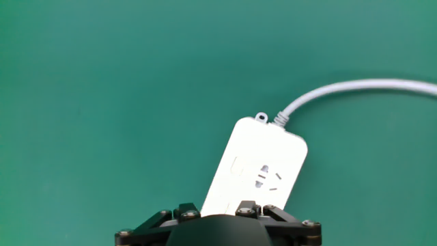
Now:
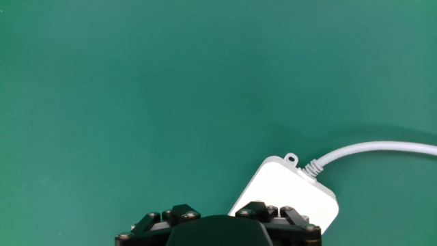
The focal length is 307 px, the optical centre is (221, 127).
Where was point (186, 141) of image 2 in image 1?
[168, 122]
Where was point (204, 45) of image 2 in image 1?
[171, 36]
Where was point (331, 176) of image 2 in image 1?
[298, 125]
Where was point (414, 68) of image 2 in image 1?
[348, 19]
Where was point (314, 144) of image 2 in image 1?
[279, 101]
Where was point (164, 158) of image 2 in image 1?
[151, 142]
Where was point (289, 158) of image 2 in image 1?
[259, 117]
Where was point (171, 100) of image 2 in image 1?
[149, 89]
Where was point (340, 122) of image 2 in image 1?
[297, 77]
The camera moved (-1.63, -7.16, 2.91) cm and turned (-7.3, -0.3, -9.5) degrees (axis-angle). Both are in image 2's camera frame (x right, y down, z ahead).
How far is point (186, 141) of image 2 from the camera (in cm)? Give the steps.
Match in image 1: (168, 122)
Lens distortion: small
Corrected for the turn = (168, 122) rotated by (7.3, 0.3, 9.5) degrees = (174, 74)
Parallax in y = 74 - 141 = -67 px
Pixels from centre = 74 - 127 = -53 px
Depth = (focal length * move down - pixels from centre * move ahead) / parallax = (307 * (-7.16) - (-53) * 2.91) / (-67) = (-2198.12 - (-154.23)) / (-67) = -2043.89 / (-67) = 30.5 cm
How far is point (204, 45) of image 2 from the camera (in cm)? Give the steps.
Match in image 1: (171, 36)
Lens distortion: small
Corrected for the turn = (171, 36) rotated by (7.3, 0.3, 9.5) degrees = (190, -16)
Parallax in y = -16 - 45 = -61 px
Pixels from centre = -16 - 127 = -143 px
Depth = (focal length * move down - pixels from centre * move ahead) / parallax = (307 * (-7.16) - (-143) * 2.91) / (-61) = (-2198.12 - (-416.13)) / (-61) = -1781.99 / (-61) = 29.2 cm
